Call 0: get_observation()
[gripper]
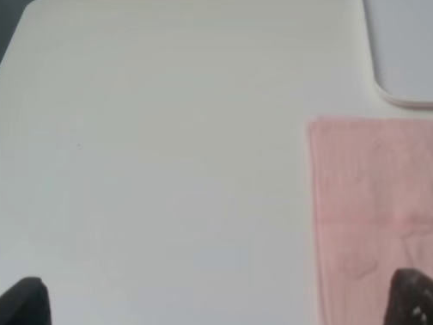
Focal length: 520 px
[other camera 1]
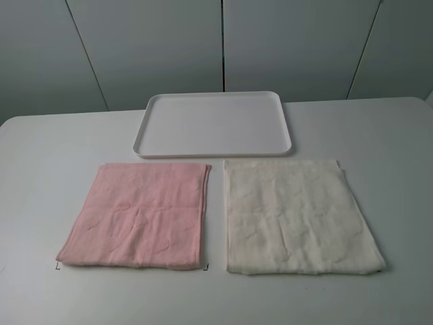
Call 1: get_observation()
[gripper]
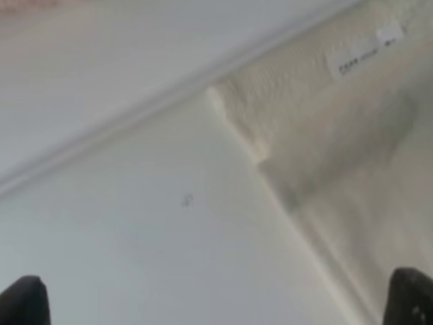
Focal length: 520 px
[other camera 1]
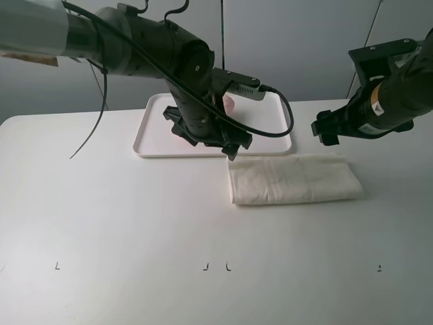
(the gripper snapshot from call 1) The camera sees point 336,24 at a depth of 7.3 in.
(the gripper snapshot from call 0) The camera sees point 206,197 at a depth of 18.6 in.
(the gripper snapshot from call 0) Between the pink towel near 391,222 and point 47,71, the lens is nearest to the pink towel near 391,222.
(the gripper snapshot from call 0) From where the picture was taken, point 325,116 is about 21.0 in away.
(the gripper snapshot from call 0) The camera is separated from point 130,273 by 16.8 in.
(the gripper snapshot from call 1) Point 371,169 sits 7.4 in from the camera.
